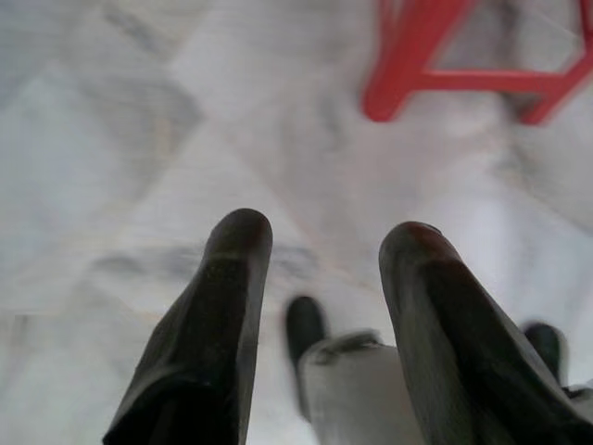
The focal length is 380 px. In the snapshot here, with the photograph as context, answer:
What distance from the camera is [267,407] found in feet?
1.979

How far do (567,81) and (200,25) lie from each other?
0.694m

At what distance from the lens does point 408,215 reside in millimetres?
645

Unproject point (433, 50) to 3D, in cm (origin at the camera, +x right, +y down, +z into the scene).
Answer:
(17.2, -21.4, 46.9)

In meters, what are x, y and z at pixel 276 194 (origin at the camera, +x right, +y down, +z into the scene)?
(-0.036, -0.045, 0.652)

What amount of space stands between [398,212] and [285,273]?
0.221 metres

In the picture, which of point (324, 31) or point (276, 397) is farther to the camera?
point (324, 31)

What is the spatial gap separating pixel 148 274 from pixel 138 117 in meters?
0.337

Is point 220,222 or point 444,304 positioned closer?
point 444,304

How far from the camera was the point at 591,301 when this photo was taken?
620 millimetres

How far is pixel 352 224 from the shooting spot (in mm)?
644

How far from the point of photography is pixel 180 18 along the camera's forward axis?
0.817m

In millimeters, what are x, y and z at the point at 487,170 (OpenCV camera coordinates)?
(338, -88, 658)

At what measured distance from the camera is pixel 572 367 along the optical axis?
0.608 meters

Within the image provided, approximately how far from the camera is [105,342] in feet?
2.049

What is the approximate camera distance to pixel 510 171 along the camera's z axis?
0.657 metres

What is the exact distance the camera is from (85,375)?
61.8 cm

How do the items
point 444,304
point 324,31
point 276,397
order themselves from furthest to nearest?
point 324,31
point 276,397
point 444,304

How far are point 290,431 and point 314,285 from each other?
23.6 cm

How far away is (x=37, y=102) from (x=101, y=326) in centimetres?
55.4

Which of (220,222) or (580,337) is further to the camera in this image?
(580,337)

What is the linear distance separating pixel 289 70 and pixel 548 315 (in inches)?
25.39

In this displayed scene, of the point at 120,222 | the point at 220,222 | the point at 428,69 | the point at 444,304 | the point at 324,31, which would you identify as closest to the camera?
the point at 444,304
